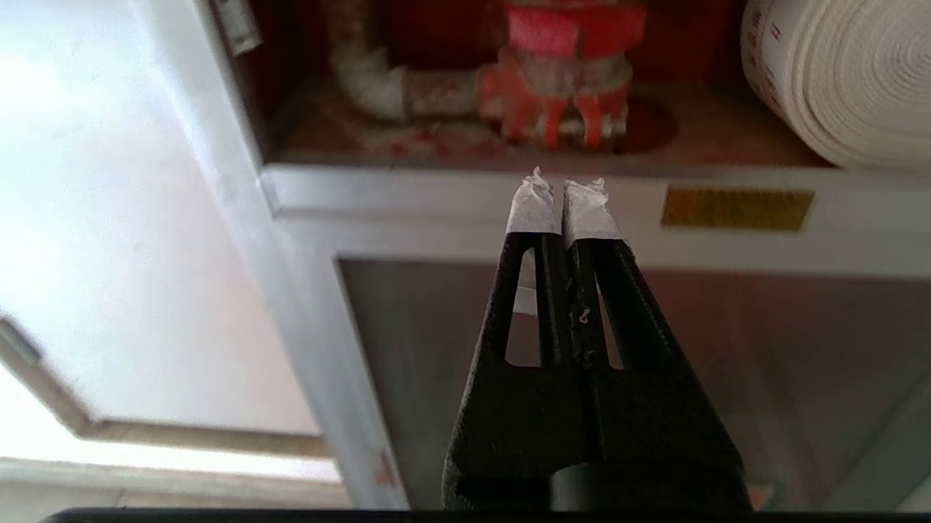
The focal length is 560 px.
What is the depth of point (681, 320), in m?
0.437
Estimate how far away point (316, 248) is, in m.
0.412
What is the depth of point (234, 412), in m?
1.012
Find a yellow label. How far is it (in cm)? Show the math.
Position in the image: (736, 208)
Edge pixels: (663, 206), (808, 211)
Span in the image = √((808 - 663)² + (211 - 206)²) = 145 px
Actual span ≈ 9.3 cm
Depth = focal length × actual span / span in the image = 560 × 9.3 / 145 = 35.9 cm
